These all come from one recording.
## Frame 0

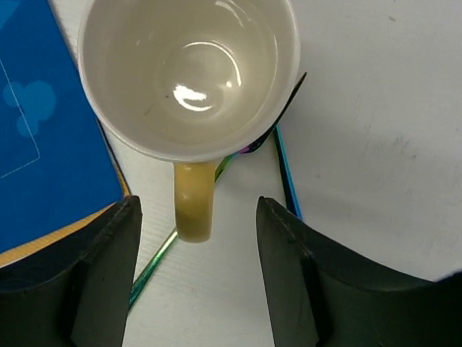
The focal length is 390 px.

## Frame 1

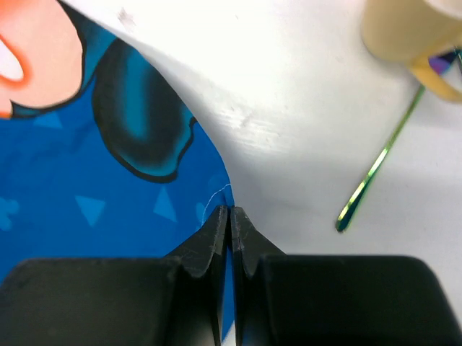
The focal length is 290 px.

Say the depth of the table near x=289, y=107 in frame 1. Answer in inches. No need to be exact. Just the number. 10
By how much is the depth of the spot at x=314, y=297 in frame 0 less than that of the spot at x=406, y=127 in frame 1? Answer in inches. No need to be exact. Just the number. 6
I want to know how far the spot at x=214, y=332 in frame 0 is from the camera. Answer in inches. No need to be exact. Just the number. 10
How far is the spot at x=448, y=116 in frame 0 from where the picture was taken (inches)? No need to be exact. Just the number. 10
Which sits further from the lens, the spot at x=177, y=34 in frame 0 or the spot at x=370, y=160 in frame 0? spot at x=370, y=160 in frame 0
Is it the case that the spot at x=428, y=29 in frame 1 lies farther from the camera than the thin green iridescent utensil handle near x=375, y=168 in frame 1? No.
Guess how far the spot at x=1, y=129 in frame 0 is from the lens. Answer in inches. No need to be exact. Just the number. 9
